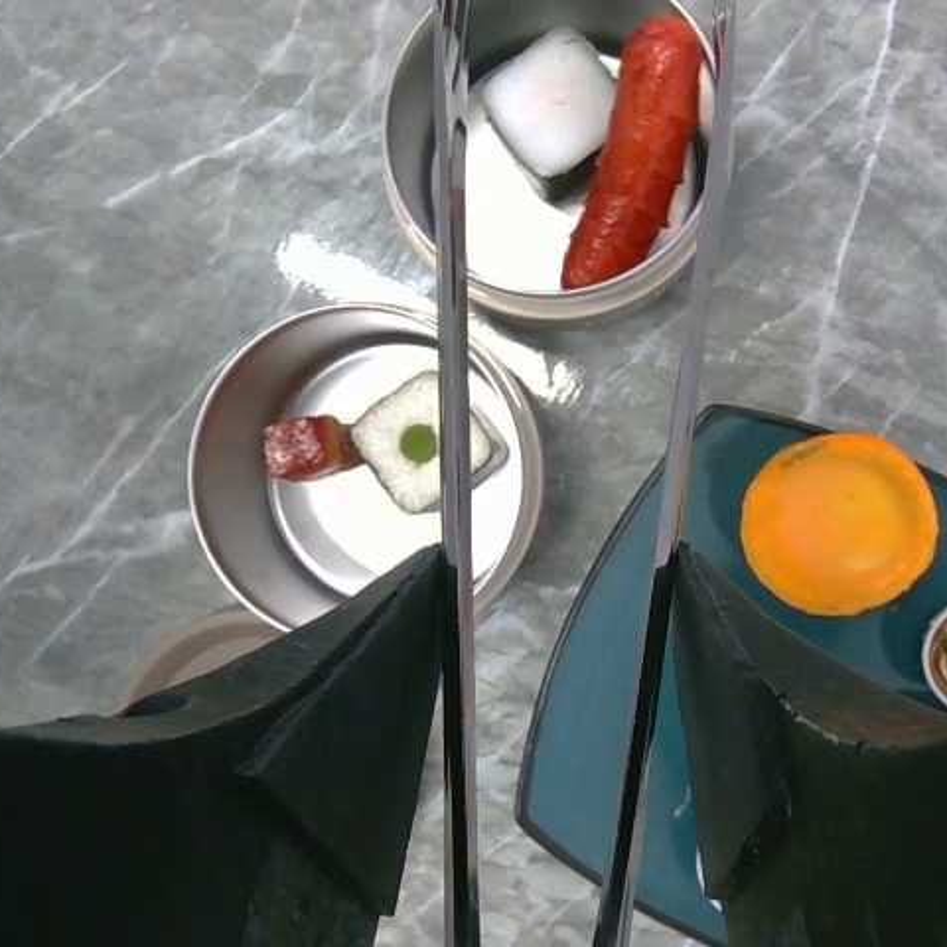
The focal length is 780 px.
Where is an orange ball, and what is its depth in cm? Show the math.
Location: (841, 521)
Edges: (746, 555), (931, 494)
Size in pixels = sqrt((931 - 746)**2 + (555 - 494)**2) = 195 px
True size ~ 6.3 cm
Distance from the camera = focal length * true size / size in pixels = 780 * 6.3 / 195 = 25.2 cm
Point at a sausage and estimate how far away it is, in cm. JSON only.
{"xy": [634, 148], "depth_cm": 24.9}
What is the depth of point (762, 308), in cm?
29.5
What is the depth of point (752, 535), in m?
0.260
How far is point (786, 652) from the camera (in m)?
0.094
